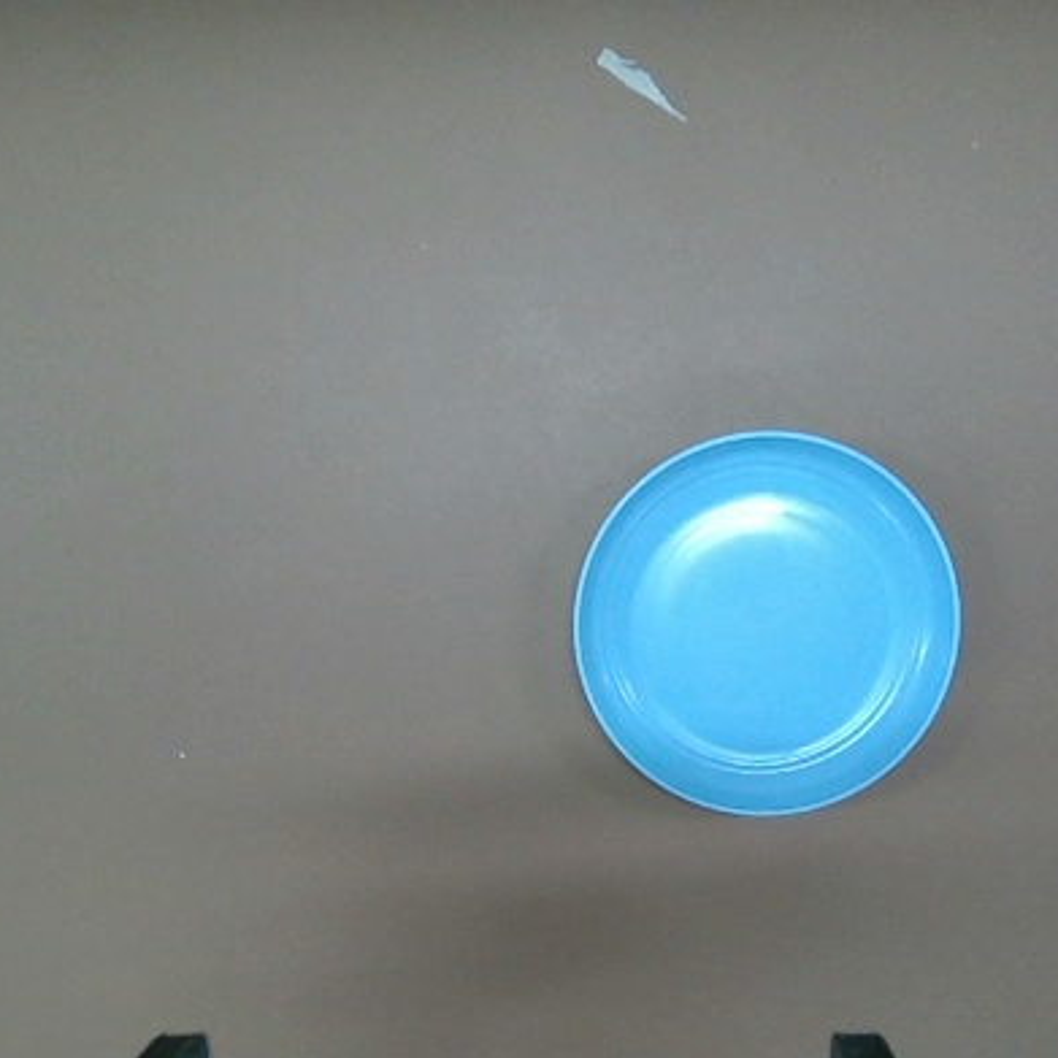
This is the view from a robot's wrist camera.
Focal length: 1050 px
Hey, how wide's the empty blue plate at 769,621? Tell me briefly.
Looks like 0.198 m.
